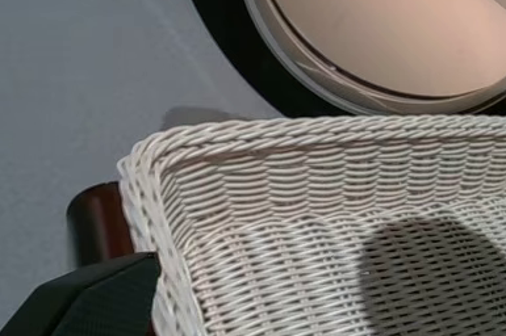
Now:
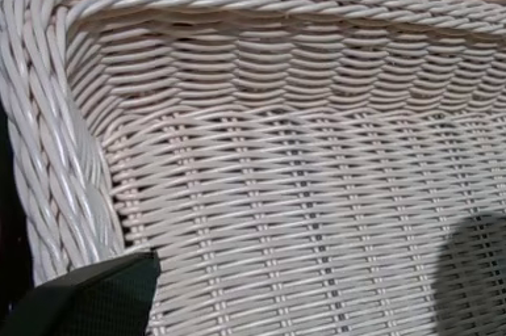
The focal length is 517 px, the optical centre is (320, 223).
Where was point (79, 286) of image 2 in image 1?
on the gripper
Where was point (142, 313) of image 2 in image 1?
on the gripper
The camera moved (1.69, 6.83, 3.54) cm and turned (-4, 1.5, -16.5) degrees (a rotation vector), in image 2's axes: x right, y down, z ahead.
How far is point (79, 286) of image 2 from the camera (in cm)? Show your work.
Same point in image 1: it moves with the camera, so can't triangulate
Depth ≈ 8.3 cm
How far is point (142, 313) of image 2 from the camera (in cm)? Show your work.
Same point in image 1: it moves with the camera, so can't triangulate
Depth ≈ 10.0 cm
